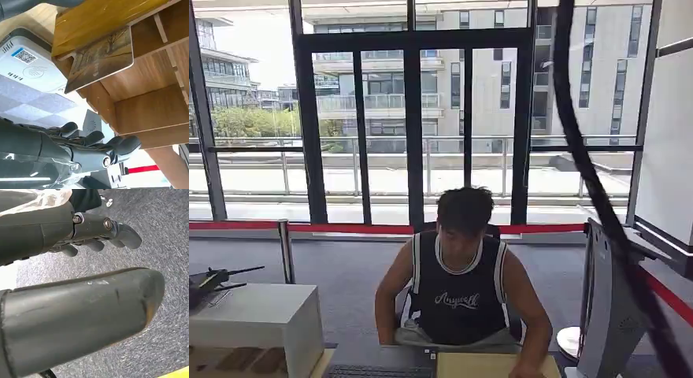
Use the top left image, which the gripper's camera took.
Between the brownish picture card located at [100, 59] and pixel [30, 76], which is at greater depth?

pixel [30, 76]

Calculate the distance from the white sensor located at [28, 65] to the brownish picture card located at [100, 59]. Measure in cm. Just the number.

14.6

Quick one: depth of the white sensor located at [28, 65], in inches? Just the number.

9.2

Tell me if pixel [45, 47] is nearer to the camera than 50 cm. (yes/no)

Yes.

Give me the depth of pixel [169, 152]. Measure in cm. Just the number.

73.1

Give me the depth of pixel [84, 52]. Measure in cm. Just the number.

14.8

